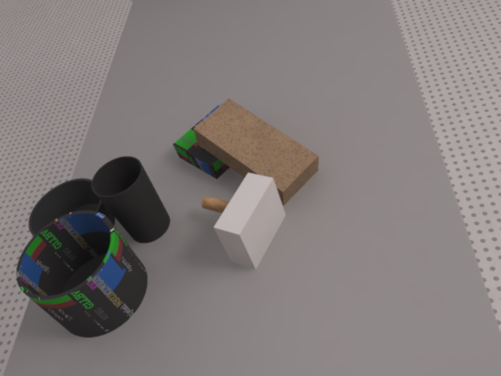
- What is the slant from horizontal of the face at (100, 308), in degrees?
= 90
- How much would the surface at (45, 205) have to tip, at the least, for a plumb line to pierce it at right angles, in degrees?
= 83
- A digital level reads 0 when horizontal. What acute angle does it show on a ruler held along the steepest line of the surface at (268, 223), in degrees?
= 90
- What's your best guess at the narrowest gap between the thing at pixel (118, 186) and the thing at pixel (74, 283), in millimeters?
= 15
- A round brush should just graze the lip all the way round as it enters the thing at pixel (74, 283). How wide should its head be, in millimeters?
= 106
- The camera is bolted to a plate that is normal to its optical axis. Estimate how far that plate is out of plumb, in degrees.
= 46
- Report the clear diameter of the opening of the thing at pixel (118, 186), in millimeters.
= 61
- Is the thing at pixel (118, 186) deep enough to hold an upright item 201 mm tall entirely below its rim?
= No
